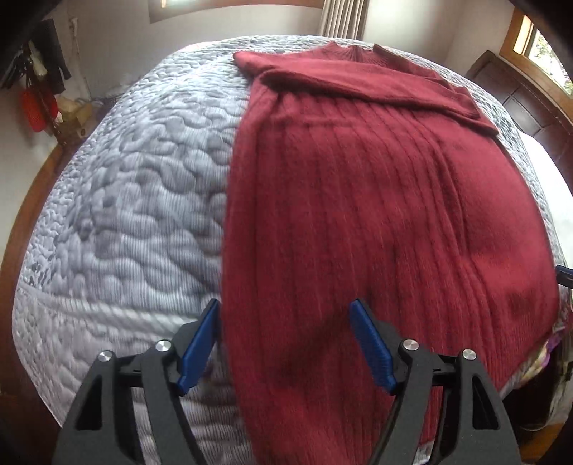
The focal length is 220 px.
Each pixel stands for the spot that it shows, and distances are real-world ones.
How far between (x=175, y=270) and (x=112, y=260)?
4.4cm

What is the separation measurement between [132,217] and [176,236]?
34 millimetres

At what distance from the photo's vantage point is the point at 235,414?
9.8 cm

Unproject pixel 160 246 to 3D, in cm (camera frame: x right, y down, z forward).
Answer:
(-7.5, 0.2, 11.7)

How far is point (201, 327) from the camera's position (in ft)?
0.282

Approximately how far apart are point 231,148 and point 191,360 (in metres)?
0.140

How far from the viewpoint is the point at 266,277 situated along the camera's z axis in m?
0.120

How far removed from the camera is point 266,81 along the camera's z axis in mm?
190

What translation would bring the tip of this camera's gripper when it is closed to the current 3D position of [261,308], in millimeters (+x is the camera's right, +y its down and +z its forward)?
(-13, 0, -17)

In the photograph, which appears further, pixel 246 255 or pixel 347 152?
pixel 347 152

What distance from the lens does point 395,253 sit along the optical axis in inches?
5.47

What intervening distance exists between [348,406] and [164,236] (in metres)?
0.155

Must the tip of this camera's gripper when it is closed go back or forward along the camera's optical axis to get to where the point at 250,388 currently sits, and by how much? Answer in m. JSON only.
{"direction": "back", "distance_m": 0.035}

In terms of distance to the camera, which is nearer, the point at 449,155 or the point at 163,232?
the point at 163,232

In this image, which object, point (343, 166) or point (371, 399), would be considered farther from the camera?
point (343, 166)

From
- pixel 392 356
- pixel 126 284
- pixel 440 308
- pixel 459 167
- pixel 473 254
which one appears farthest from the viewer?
pixel 459 167

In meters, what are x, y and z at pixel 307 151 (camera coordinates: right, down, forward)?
(0.016, -0.068, 0.152)

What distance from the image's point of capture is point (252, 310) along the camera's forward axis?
111 millimetres

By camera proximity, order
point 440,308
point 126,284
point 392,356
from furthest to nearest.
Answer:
point 440,308 > point 126,284 > point 392,356

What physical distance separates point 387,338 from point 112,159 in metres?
0.219

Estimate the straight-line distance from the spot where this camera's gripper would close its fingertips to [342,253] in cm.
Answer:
4.6

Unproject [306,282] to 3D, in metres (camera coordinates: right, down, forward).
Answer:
(0.012, 0.022, 0.124)

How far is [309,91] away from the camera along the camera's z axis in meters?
0.199

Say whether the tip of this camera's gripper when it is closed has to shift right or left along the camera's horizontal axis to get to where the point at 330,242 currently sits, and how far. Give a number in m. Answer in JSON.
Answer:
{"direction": "right", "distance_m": 0.027}

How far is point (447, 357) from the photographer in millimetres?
64

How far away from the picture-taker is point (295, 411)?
97 millimetres

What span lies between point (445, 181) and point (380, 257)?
127 mm
